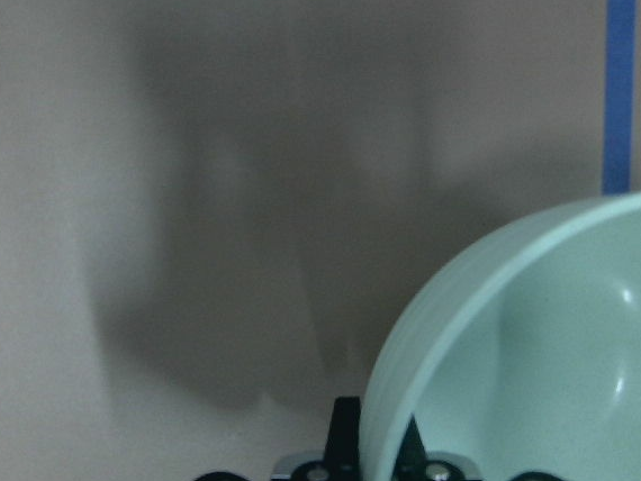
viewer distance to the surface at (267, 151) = 5.8 inches
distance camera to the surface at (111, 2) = 5.2 inches
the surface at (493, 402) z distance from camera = 6.3 inches
